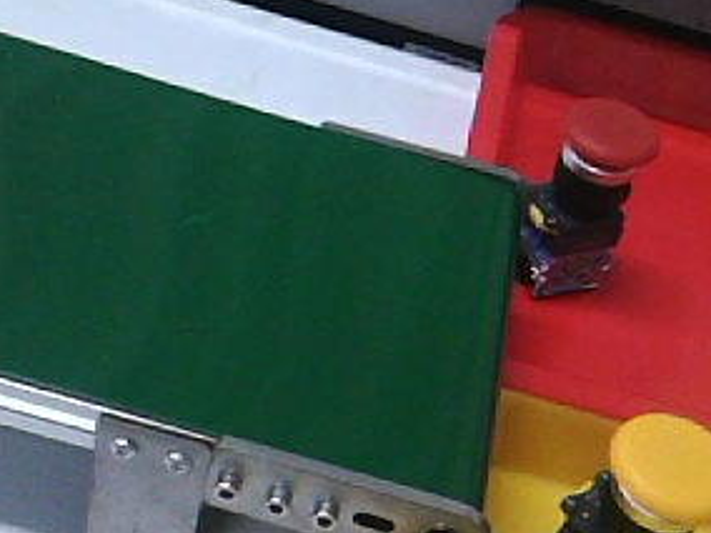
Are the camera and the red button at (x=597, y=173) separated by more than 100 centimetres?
No
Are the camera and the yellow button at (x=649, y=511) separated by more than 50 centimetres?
No
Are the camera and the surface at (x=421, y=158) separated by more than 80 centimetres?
No
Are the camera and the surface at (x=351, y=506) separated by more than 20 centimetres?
Yes
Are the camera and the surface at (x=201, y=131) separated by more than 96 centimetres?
No
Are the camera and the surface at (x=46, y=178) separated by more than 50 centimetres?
No
